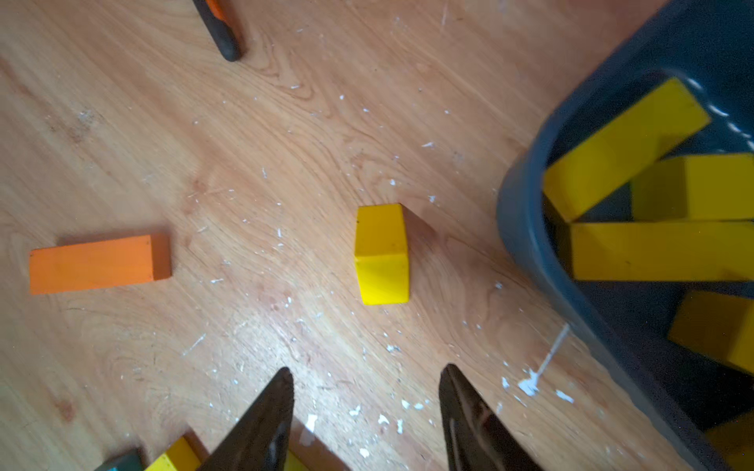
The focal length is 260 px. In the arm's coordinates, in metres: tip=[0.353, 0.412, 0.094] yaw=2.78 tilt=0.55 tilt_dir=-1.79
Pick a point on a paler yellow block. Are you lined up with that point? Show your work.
Paler yellow block: pixel (666, 116)
Where the gripper would land: (381, 325)
Error right in the image ~ 0.149 m
Error up in the image ~ 0.111 m
Image right, in the arm's axes = (cos(yaw), sin(yaw)) = (cos(2.78), sin(2.78)) = (-0.935, 0.354)
Image up, in the arm's axes = (-sin(yaw), cos(yaw)) = (-0.354, -0.935)
Move = error right * image right + error up * image up = 0.149 * (-0.935, 0.354) + 0.111 * (-0.354, -0.935) = (-0.179, -0.051) m
Goal = tip + move = (0.353, 0.412) + (-0.179, -0.051) = (0.174, 0.361) m
Length of the move = sqrt((-0.179)**2 + (-0.051)**2) = 0.186 m
Lined up (within 0.02 m)? 0.186 >= 0.02, so no
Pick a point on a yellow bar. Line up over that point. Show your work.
Yellow bar: pixel (606, 251)
Where the gripper would land: (381, 325)
Error right in the image ~ 0.119 m
Error up in the image ~ 0.045 m
Image right, in the arm's axes = (cos(yaw), sin(yaw)) = (cos(2.78), sin(2.78)) = (-0.935, 0.354)
Image up, in the arm's axes = (-sin(yaw), cos(yaw)) = (-0.354, -0.935)
Move = error right * image right + error up * image up = 0.119 * (-0.935, 0.354) + 0.045 * (-0.354, -0.935) = (-0.127, 0.000) m
Goal = tip + move = (0.353, 0.412) + (-0.127, 0.000) = (0.226, 0.412) m
Length of the move = sqrt((-0.127)**2 + 0.000**2) = 0.127 m
Lined up to begin with (within 0.02 m)? 0.127 >= 0.02, so no
